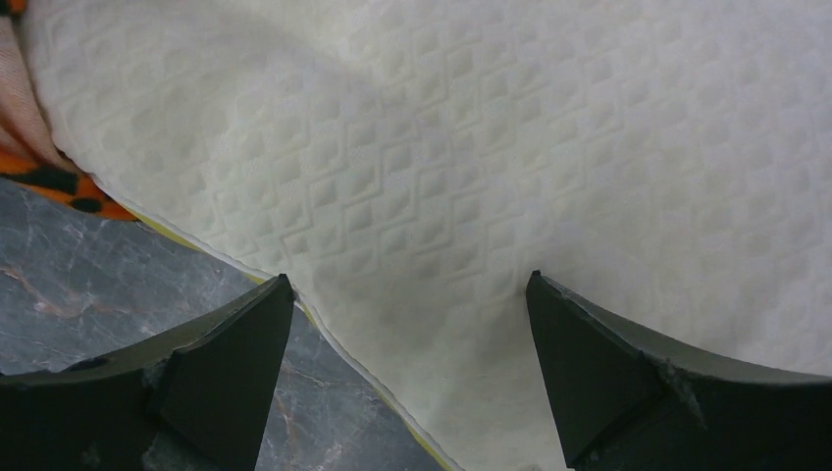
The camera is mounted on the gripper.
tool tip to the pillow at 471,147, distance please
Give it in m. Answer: Around 0.057 m
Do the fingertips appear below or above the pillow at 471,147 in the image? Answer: Below
